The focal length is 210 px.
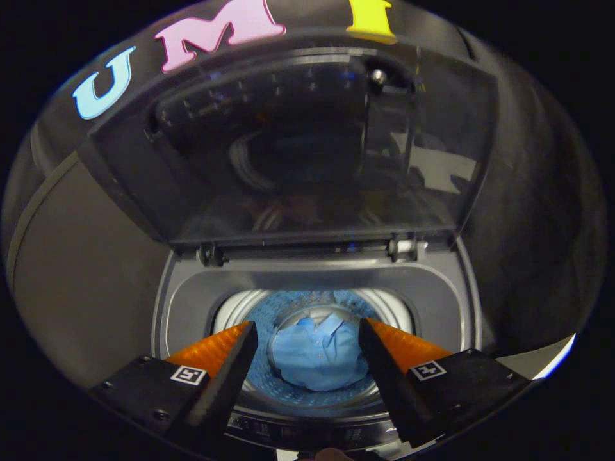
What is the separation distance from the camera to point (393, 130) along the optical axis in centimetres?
12.5

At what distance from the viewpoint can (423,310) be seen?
0.20 m

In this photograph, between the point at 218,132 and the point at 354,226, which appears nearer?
the point at 218,132

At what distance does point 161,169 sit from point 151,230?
4.76 inches

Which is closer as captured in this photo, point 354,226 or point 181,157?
point 181,157

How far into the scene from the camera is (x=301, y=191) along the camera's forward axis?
174 mm

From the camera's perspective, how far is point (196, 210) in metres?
0.20

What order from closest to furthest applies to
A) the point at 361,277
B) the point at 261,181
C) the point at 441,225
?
1. the point at 261,181
2. the point at 441,225
3. the point at 361,277

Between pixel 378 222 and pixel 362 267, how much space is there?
58 mm

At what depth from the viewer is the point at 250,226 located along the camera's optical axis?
211mm

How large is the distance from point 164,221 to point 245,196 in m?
0.13

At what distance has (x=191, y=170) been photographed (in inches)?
6.21

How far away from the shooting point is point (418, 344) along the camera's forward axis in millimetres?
92

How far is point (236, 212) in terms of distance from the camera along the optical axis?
19.7 centimetres

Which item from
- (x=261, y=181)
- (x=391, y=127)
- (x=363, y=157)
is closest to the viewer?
(x=391, y=127)

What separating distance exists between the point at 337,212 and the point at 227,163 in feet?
0.36

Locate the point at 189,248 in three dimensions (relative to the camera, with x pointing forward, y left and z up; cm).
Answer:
(24.9, 16.2, -2.8)

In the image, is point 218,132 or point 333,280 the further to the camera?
point 333,280

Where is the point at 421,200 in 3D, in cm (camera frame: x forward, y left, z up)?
(17.0, -10.7, 3.2)

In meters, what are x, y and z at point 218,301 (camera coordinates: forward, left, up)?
(0.260, 0.129, -0.117)

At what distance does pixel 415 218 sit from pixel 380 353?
0.489 feet

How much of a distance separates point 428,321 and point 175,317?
1.028ft

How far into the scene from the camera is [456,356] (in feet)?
0.20
